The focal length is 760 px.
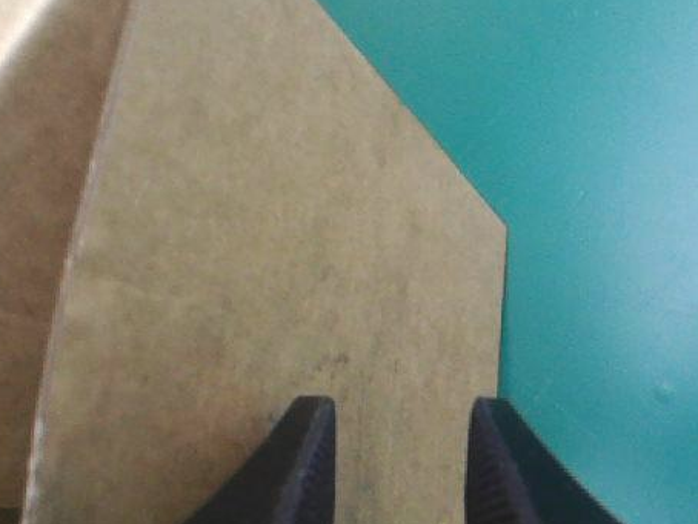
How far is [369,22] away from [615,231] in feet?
0.411

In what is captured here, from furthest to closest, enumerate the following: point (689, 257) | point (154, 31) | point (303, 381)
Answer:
point (689, 257) > point (303, 381) > point (154, 31)

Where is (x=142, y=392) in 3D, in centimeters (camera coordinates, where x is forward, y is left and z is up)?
(10.4, 2.8, -1.8)

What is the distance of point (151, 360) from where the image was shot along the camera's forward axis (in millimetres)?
106

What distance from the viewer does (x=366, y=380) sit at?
6.31 inches

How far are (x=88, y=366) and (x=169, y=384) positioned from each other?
0.56 inches

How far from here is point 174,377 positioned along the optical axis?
0.359 ft

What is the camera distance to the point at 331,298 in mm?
148

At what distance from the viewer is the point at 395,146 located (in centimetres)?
17.8

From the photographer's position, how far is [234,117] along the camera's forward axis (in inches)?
4.85

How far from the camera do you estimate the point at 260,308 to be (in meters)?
0.128

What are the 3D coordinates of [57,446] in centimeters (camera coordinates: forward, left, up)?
(9.3, 3.4, -2.2)

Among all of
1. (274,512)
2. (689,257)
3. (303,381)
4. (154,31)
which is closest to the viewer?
(274,512)

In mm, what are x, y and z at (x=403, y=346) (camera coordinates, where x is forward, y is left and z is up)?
(177, -13, -20)

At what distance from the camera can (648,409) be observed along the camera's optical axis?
0.229 metres

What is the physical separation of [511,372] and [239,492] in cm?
17.6

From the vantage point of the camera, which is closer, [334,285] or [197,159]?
[197,159]

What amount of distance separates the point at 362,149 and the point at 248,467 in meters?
0.084

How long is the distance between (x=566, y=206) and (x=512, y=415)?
15.3cm

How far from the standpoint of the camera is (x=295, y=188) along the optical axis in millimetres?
138

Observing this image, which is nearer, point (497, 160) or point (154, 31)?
point (154, 31)

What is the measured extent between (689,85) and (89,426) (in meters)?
0.209
